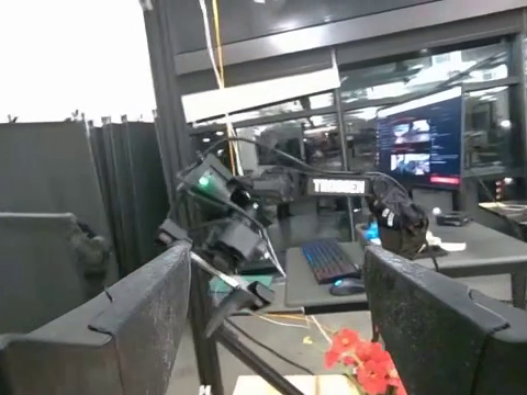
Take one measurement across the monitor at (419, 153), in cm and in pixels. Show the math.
Real span ≈ 29.1 cm
Opposite edges: (419, 99), (419, 184)
Span in the image = 184 - 99 = 85 px
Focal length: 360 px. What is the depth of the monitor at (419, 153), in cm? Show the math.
Depth = focal length * real span / span in the image = 360 * 29.1 / 85 = 123.2 cm
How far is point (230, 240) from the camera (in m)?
0.46
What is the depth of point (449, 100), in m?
1.05
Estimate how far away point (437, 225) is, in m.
1.44
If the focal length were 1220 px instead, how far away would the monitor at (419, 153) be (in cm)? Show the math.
Depth = focal length * real span / span in the image = 1220 * 29.1 / 85 = 417.7 cm
